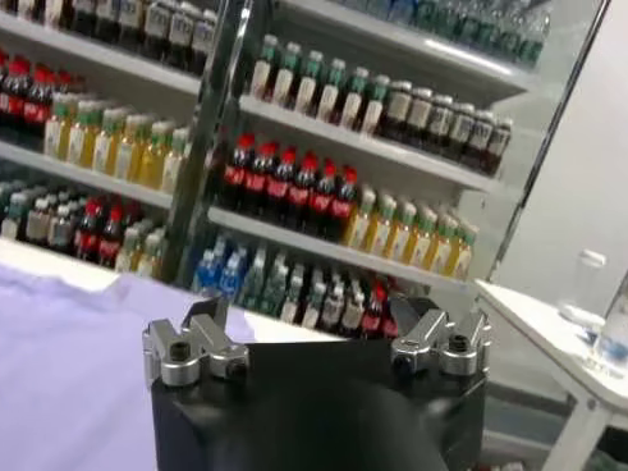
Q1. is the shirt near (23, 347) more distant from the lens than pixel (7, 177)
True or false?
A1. false

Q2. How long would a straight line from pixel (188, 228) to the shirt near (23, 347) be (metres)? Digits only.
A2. 0.908

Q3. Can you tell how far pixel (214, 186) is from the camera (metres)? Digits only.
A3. 1.311

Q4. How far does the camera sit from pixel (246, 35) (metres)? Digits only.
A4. 1.162

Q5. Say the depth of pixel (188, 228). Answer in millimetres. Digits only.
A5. 1269

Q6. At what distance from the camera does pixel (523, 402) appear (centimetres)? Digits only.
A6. 229.5

